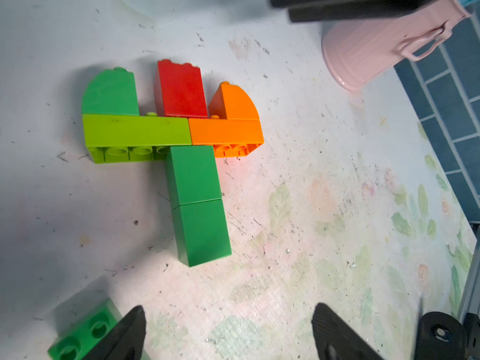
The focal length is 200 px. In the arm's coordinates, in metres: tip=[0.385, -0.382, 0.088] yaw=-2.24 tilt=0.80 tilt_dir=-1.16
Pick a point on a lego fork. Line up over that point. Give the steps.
Lego fork: at (178, 139)
Where the gripper would land: (189, 280)
Offset right in the picture ≈ -0.021 m
Offset up in the picture ≈ 0.092 m
Picture right, in the arm's axes = (cos(yaw), sin(yaw)) = (cos(-2.24), sin(-2.24)) = (-0.620, -0.784)
Picture up, in the arm's axes = (-sin(yaw), cos(yaw)) = (0.784, -0.620)
Move = offset right × picture right + offset up × picture up = -0.021 × (-0.620, -0.784) + 0.092 × (0.784, -0.620) = (0.085, -0.041) m
New position = tip + move = (0.385, -0.382) + (0.085, -0.041) = (0.470, -0.423) m
Length of the move = √(0.085² + (-0.041)²) = 0.094 m
Lined up before the move (within 0.02 m)? 0.094 ≥ 0.02, so no
